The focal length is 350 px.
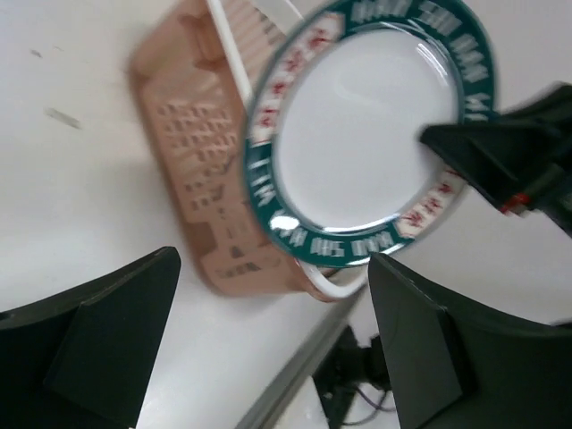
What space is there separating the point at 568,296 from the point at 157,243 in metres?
0.794

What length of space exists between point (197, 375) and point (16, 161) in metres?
0.276

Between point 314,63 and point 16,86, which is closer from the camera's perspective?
point 314,63

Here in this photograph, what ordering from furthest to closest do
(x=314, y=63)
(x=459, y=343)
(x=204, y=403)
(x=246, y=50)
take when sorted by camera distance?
(x=246, y=50) → (x=204, y=403) → (x=314, y=63) → (x=459, y=343)

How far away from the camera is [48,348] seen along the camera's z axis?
70 millimetres

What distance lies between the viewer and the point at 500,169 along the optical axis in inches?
10.30

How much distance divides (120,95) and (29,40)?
94 mm

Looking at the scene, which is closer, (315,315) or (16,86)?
(16,86)

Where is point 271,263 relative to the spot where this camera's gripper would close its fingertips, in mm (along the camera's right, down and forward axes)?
(-9, 29, 207)

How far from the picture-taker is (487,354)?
61mm

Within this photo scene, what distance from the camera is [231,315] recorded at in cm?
46.3

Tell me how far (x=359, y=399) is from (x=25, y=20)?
760mm

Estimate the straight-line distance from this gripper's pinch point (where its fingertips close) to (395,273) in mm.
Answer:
55

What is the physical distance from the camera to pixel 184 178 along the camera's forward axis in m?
0.404

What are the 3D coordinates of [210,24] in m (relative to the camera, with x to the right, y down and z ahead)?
(-0.070, -0.178, 0.320)

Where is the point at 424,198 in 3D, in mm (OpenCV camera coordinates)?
(114, -16, 288)

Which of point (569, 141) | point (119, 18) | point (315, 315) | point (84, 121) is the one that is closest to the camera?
point (569, 141)

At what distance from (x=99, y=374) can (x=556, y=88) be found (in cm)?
33.9

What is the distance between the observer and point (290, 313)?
1.903 feet

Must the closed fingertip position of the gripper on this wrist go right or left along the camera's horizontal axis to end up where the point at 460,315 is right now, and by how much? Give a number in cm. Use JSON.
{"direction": "right", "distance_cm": 4.5}

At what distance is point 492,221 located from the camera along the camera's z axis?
2.430 ft

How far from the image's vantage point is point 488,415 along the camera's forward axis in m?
0.066

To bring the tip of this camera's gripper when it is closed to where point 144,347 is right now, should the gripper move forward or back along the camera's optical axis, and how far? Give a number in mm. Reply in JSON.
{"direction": "back", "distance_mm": 33}

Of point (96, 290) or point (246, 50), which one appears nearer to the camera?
point (96, 290)

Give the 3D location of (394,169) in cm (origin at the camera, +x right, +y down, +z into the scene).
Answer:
(8.5, -3.8, 27.6)

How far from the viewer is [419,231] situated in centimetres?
28.6

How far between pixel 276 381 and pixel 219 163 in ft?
1.071
